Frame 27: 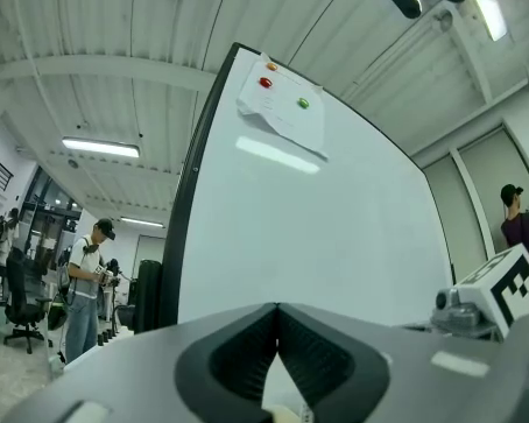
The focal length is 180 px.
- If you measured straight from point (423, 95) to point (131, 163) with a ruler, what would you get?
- Approximately 3.806 m.
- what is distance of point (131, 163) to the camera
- Approximately 2.358 m.
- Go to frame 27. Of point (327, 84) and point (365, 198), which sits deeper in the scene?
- Point (327, 84).
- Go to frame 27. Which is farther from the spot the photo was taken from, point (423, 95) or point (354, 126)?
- Point (423, 95).
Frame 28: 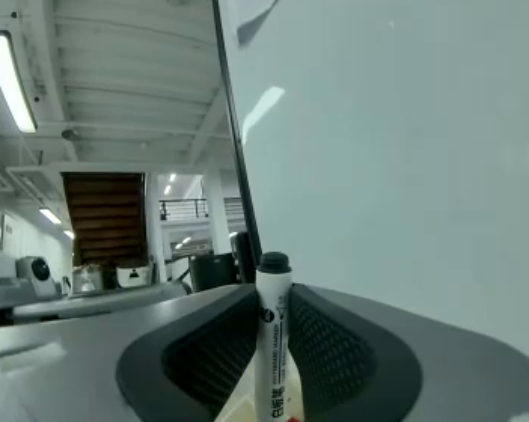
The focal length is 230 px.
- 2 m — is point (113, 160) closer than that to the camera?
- No.
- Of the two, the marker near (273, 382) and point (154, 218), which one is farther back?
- Point (154, 218).
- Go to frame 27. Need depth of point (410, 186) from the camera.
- Approximately 0.539 m.
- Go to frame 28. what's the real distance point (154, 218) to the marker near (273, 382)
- Approximately 3.011 m.
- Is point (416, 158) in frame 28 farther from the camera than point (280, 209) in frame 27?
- No.
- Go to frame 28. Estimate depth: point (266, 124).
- Approximately 0.231 m.
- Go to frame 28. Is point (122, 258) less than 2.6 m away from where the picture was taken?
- No.
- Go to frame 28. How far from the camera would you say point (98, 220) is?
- Approximately 3.041 m.
